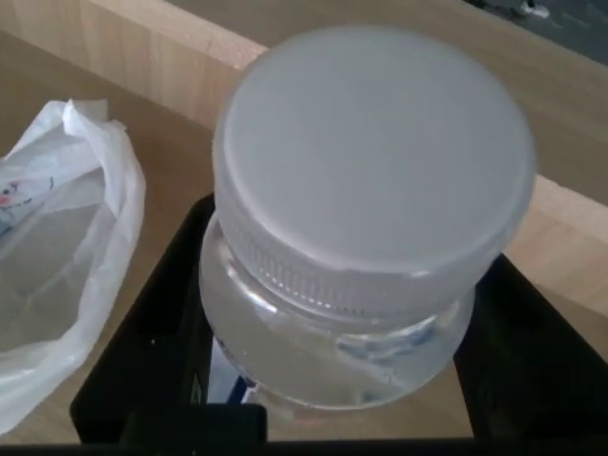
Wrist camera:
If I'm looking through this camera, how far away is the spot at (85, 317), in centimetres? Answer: 32.7 cm
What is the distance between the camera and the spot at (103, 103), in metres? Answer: 0.423 m
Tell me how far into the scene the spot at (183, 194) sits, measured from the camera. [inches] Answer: 17.7 in
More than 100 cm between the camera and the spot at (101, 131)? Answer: no
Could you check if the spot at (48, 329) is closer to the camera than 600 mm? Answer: yes
